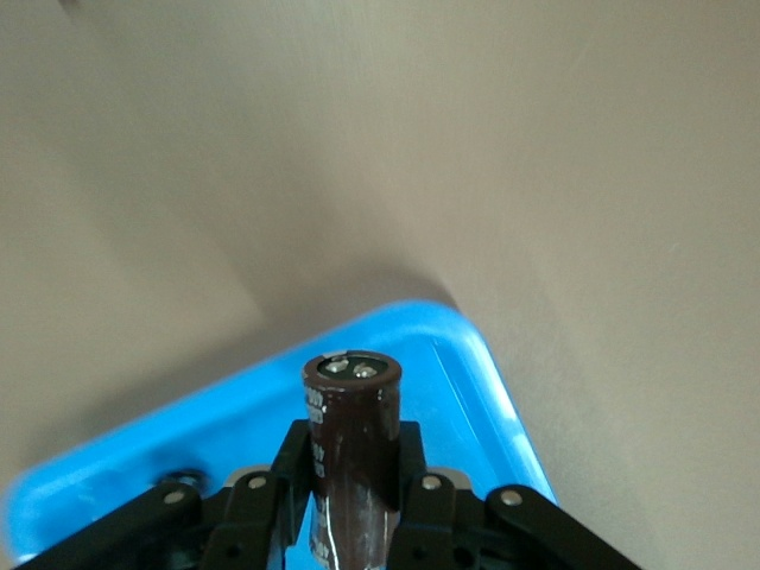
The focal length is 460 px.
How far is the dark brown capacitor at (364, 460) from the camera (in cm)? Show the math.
Physical span: about 2.4 cm
Edges: (314, 460), (397, 460)
Apparent span = 397 - 314 = 83 px
Distance = focal length * physical span / apparent span = 460 * 2.4 / 83 = 13.3 cm
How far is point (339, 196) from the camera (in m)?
0.230
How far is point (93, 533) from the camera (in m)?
0.096
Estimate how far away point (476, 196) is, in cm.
22.8
